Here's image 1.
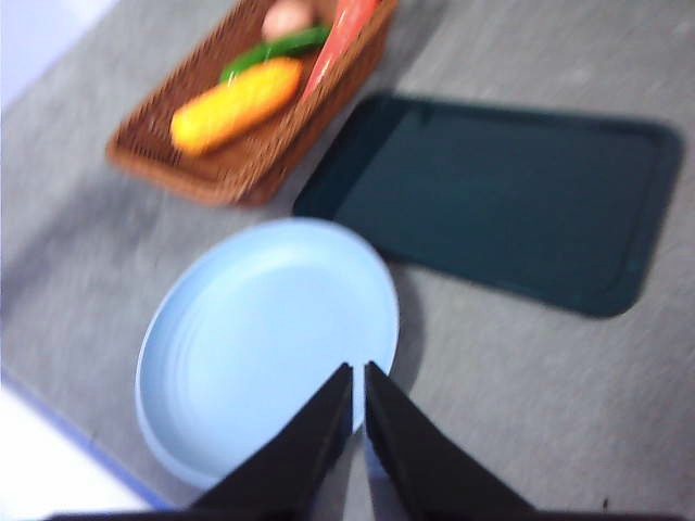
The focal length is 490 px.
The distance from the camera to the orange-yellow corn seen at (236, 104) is 45 centimetres.
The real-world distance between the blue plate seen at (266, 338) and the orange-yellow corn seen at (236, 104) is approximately 22 centimetres.
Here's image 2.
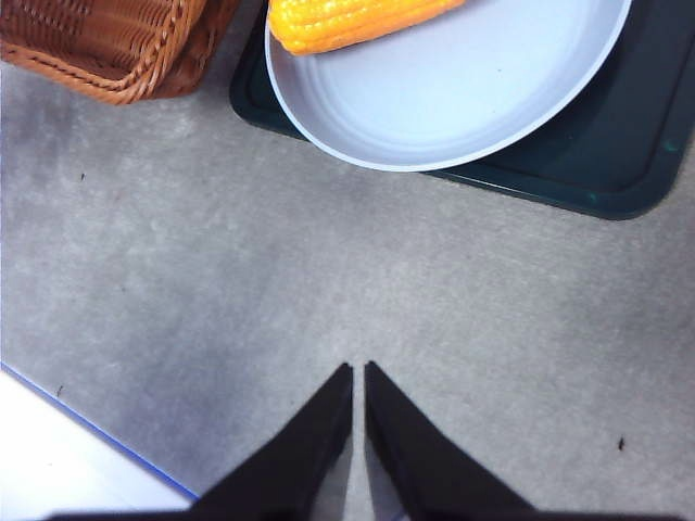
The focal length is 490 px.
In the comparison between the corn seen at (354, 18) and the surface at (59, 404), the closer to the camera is the corn seen at (354, 18).
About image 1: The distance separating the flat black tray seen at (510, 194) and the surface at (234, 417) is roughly 25 centimetres.
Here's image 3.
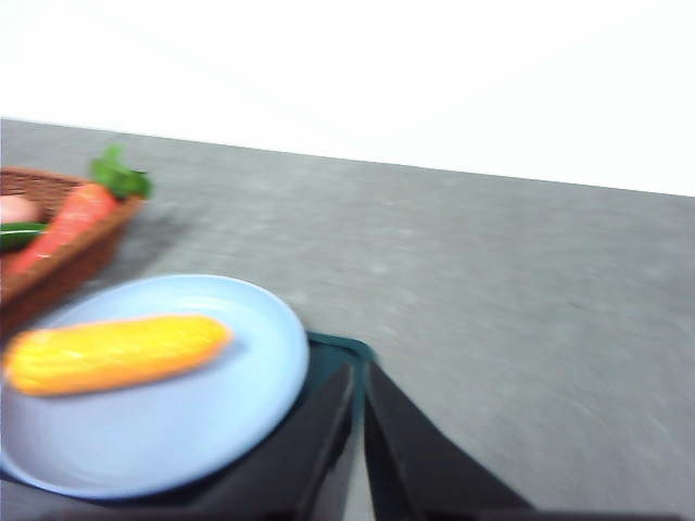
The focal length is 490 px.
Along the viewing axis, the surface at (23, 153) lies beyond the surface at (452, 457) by 62 centimetres.
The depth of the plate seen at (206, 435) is 31 centimetres.
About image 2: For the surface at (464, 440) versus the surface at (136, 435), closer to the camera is the surface at (464, 440).
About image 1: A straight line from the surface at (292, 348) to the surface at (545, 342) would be 17 centimetres long.
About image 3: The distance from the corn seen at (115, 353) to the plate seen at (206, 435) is 8 centimetres.
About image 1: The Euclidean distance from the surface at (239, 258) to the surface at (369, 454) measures 31 centimetres.
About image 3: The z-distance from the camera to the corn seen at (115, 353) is 32 centimetres.
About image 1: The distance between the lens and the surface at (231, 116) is 45 centimetres.
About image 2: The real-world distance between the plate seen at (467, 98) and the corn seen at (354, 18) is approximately 7 centimetres.
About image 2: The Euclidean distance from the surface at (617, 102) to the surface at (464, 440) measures 18 centimetres.
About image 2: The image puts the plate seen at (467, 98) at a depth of 27 centimetres.
